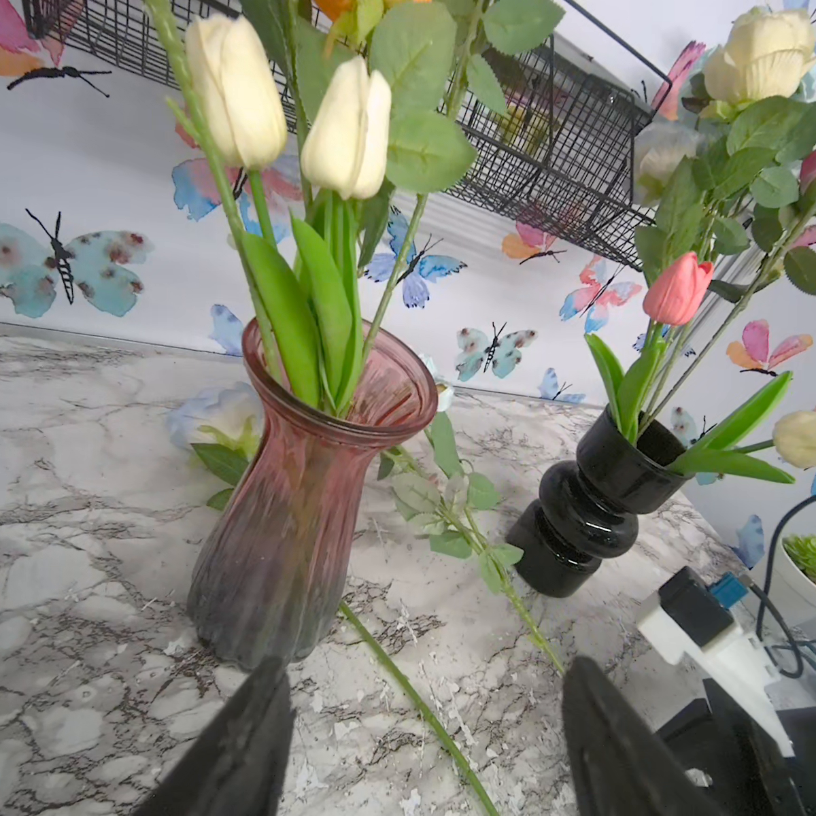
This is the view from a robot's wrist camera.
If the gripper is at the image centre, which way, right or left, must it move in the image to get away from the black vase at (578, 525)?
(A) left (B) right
A
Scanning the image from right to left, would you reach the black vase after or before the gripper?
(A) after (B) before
B
